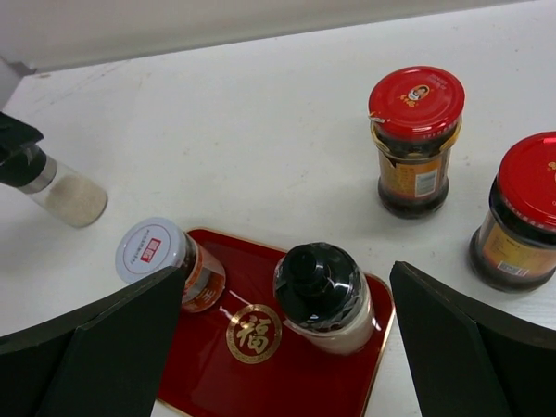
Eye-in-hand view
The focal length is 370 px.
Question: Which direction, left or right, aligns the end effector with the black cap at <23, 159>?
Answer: Left

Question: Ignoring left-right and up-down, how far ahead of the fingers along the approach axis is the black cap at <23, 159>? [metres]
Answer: 0.211 metres

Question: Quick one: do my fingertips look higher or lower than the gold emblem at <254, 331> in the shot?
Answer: Higher

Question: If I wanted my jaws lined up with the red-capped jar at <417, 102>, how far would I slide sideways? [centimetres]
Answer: 8.9 centimetres right

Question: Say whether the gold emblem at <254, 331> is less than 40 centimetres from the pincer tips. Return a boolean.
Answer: True

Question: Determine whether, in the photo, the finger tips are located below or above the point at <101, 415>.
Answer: Above

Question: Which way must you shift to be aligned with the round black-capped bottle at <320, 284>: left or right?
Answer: Right

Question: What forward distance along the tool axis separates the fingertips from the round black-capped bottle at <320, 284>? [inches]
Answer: 1.2 inches

